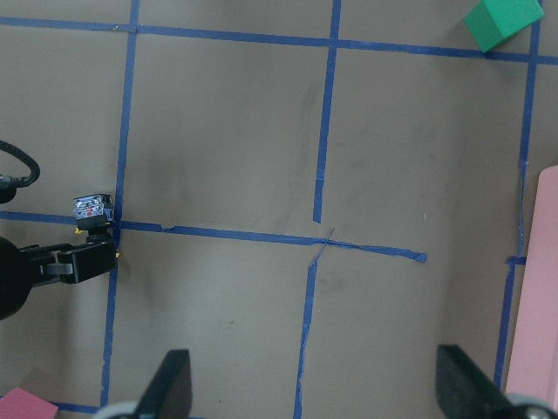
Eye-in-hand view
The surface at x=17, y=166 sits 49.9 cm from the camera.
The segment joining the surface at x=432, y=304 and the surface at x=505, y=148 has a length of 20.4 cm.
From the lens, the surface at x=505, y=148 is about 47.9 cm away.
